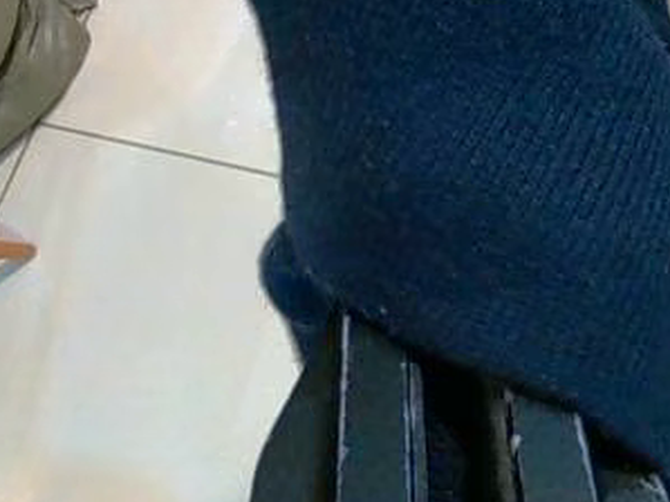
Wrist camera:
Question: Checking: how far is point column 21, row 303 from my camera right now in inches?
Answer: 42.9 inches

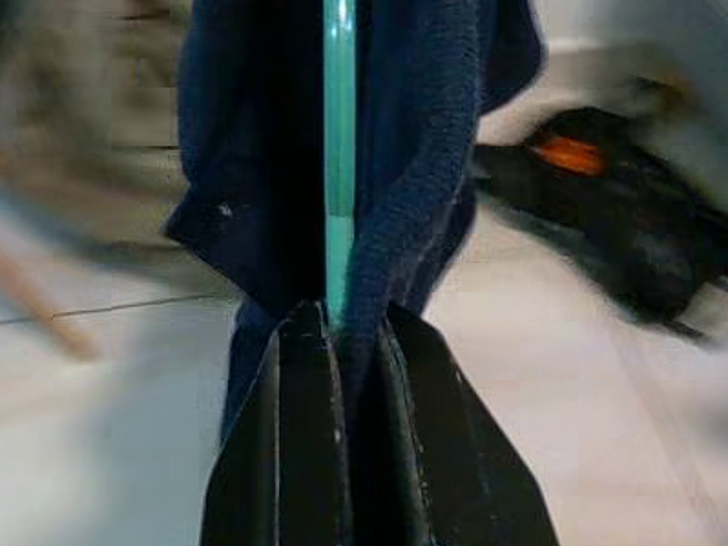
Question: Checking: how far is point column 146, row 415 from my camera right now in inches?
Answer: 34.6 inches

